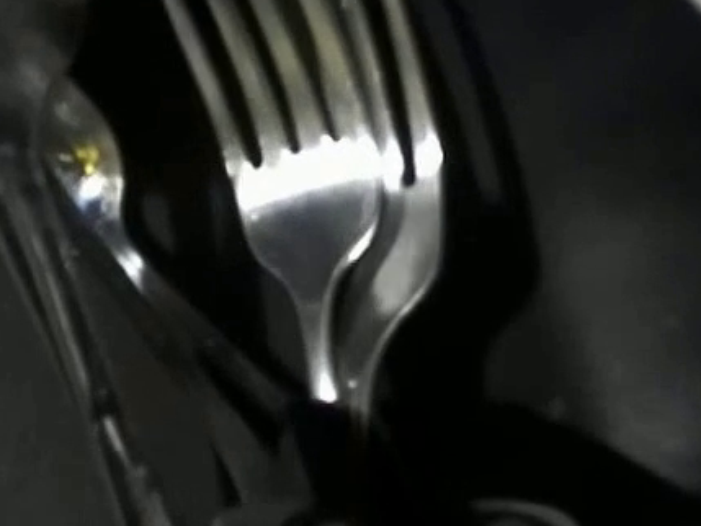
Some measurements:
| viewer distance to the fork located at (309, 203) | 7.0 inches |
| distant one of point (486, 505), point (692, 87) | point (692, 87) |
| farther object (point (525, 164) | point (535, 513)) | point (525, 164) |
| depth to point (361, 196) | 7.0 inches |
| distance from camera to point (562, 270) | 7.6 inches |
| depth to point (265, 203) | 7.1 inches |
